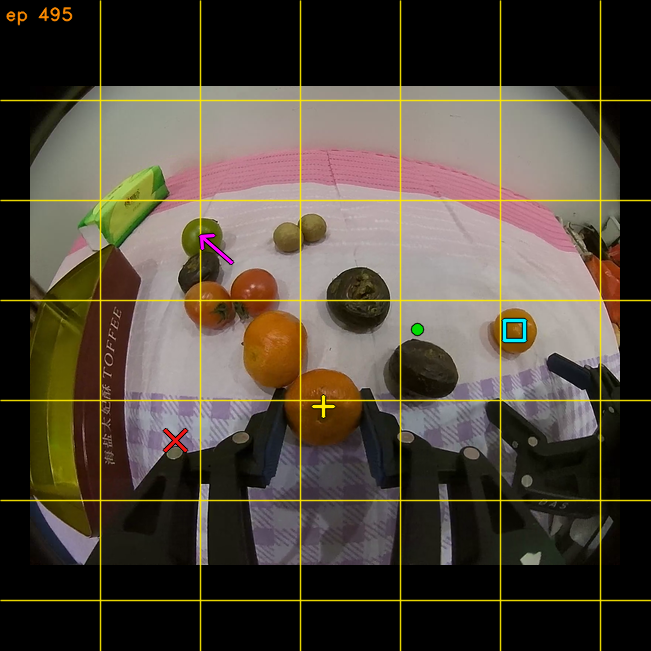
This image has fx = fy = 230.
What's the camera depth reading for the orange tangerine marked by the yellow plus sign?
9.5 cm

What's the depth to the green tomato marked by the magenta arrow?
15.2 cm

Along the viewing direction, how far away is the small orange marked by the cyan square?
12.4 cm

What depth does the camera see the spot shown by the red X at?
11.0 cm

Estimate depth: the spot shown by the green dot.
14.8 cm

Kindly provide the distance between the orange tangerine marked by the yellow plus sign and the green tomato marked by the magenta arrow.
15.9 cm

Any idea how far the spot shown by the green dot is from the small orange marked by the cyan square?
7.9 cm

